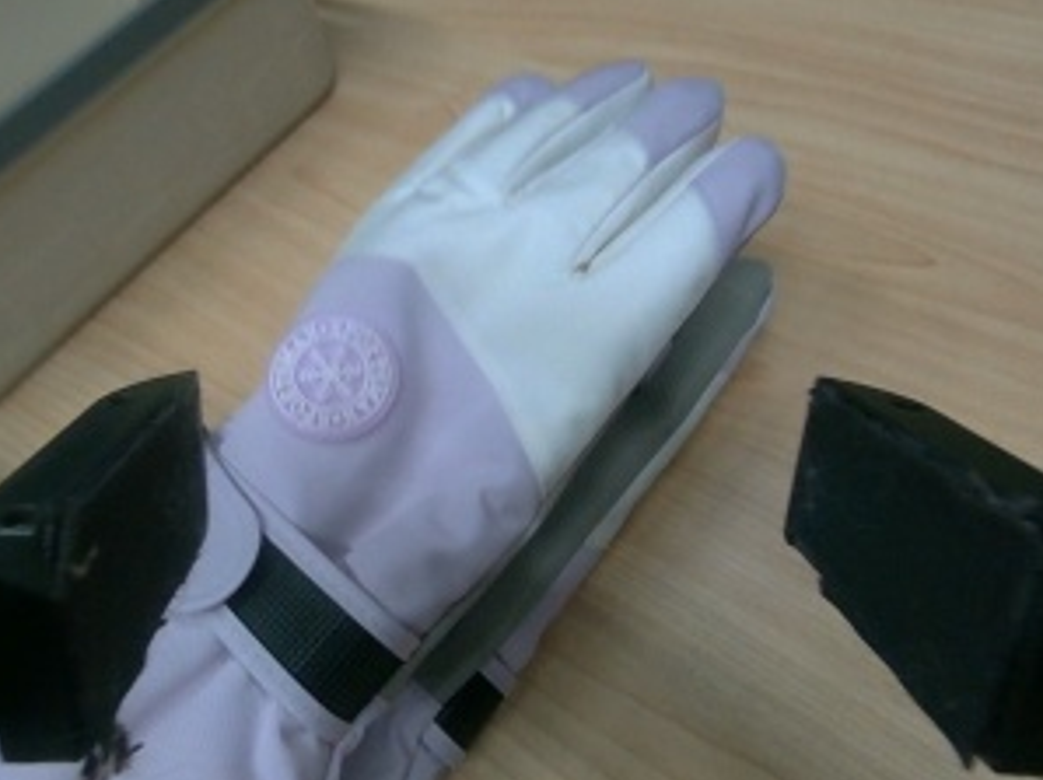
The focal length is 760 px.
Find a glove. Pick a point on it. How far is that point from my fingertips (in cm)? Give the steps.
Where the fingertips would meet: at (482, 428), depth ≈ 11.2 cm
Glove: at (519, 278), depth ≈ 18.0 cm
Ahead = object depth - fingertip depth = 18.0 - 11.2 = 6.8 cm
Right of the fingertips ≈ 1.4 cm
Down from the fingertips ≈ -3.2 cm
Total distance = √(ahead² + right² + down²) = √(6.8² + 1.4² + (-3.2)²) = 7.6 cm
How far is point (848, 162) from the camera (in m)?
0.267
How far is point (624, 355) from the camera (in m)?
0.172
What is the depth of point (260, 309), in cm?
29.8
